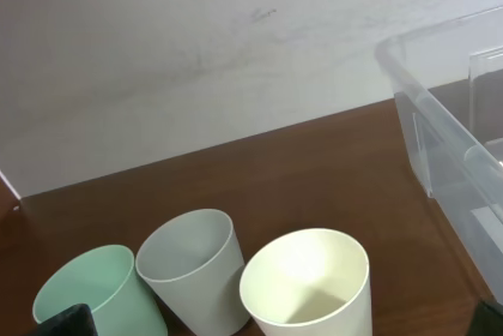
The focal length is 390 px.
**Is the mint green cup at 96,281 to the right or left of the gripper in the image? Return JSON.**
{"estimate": "left"}

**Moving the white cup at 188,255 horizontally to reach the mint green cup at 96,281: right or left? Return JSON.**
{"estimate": "left"}

